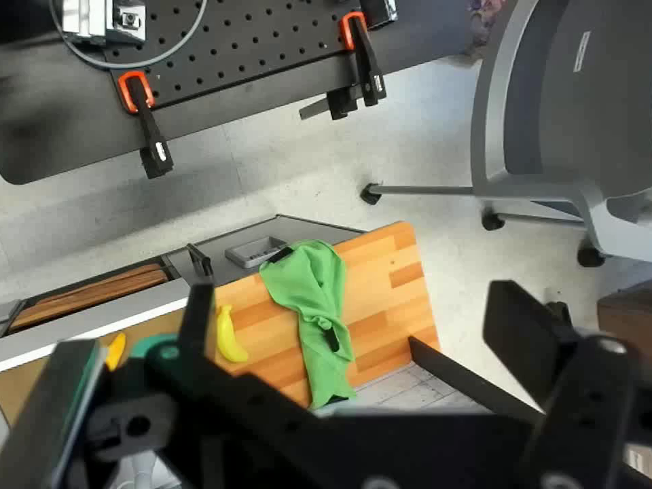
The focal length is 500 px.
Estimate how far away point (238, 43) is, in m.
0.604
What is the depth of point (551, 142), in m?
0.908
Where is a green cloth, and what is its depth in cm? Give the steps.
Pixel: (303, 279)
Opposite edges: (293, 244), (351, 396)
Apparent span = √((351 − 293)² + (396 − 244)²) = 163 px
Physical span ≈ 26.4 cm
Depth = focal length × physical span / apparent span = 500 × 26.4 / 163 = 81.0 cm
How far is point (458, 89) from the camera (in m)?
1.494
